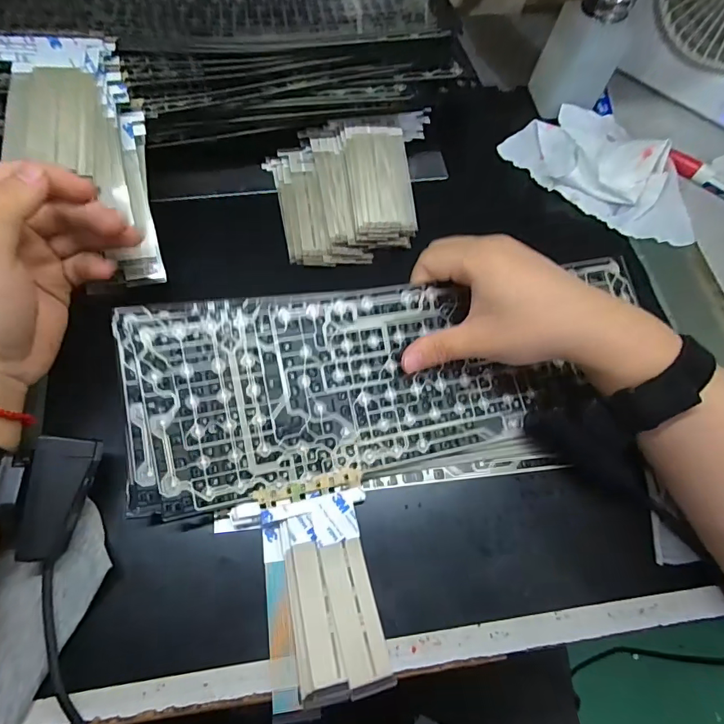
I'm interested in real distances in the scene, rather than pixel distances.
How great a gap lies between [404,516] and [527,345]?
0.134 metres

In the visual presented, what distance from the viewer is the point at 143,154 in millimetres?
333

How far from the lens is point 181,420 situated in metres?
0.263

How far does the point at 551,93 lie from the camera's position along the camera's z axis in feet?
1.521

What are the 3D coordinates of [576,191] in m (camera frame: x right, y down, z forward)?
(0.193, -0.152, 0.423)

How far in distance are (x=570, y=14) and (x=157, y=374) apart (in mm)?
472

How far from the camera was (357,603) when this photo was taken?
25.9cm

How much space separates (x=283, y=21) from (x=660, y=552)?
46.4cm

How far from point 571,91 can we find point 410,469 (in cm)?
40.7

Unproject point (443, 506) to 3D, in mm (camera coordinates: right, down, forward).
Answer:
(53, 97, 291)

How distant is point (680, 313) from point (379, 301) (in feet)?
0.863

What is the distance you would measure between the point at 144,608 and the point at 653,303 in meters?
0.438

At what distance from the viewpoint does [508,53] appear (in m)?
0.562

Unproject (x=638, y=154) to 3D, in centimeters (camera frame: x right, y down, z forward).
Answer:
(24.5, -18.3, 42.3)

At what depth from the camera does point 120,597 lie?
24.9cm

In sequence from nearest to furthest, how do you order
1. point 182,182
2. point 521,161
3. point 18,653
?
point 18,653, point 182,182, point 521,161

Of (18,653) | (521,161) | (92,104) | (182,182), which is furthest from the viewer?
(521,161)

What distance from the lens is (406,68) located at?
365 mm

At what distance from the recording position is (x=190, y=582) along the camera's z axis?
0.845ft

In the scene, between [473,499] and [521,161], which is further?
[521,161]

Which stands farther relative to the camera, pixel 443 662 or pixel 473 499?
pixel 473 499

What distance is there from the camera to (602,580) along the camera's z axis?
28.5 cm

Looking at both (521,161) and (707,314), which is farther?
(521,161)
